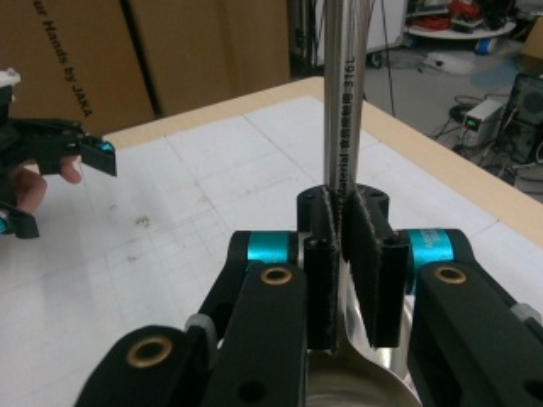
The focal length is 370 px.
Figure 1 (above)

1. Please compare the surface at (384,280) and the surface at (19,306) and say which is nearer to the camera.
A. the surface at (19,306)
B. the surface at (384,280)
B
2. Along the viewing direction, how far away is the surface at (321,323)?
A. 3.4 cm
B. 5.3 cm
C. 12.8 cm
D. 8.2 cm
D
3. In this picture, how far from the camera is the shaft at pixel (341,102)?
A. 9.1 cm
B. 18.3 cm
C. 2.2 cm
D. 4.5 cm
A
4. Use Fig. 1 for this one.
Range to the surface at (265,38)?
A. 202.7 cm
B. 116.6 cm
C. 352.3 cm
A
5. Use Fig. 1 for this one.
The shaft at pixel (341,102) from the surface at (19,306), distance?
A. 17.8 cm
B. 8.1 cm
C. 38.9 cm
C
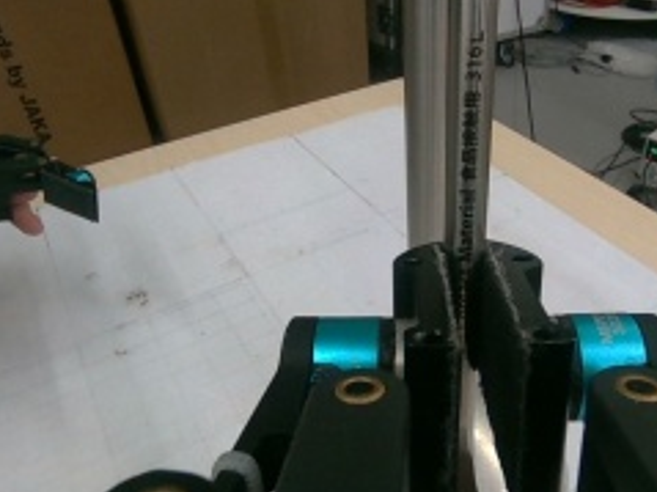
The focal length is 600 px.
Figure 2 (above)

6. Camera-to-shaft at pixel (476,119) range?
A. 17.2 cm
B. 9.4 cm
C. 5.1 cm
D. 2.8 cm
B
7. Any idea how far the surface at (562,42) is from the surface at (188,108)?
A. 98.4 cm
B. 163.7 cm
B
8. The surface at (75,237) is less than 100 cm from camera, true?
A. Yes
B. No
A
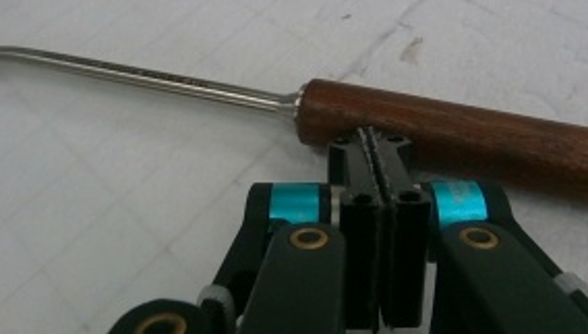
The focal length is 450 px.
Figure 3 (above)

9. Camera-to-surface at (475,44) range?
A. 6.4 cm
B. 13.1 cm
B
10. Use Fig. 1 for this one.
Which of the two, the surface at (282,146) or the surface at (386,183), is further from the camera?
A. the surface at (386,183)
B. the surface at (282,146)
B
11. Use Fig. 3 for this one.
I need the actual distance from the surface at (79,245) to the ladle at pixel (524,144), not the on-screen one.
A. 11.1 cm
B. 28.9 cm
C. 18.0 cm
A
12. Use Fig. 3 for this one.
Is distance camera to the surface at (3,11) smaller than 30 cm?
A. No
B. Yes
B
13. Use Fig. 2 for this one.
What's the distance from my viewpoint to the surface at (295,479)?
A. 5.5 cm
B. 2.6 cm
A
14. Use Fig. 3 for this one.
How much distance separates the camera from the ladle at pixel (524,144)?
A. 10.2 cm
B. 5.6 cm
A
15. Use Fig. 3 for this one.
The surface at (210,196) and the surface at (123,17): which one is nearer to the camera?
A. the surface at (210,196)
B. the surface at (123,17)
A
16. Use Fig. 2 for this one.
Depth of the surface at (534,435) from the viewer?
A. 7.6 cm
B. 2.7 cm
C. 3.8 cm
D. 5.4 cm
A
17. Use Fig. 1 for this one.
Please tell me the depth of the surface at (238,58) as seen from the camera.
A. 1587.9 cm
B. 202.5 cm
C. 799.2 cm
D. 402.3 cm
B
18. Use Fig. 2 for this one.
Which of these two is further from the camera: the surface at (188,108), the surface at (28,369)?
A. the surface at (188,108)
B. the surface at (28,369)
A
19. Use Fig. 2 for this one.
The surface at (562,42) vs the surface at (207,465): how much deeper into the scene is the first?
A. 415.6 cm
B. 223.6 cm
B
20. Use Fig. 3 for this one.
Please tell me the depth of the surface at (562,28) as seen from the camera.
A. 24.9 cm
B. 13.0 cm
B
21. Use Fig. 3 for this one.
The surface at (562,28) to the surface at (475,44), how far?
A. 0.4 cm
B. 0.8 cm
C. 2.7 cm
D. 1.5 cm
C
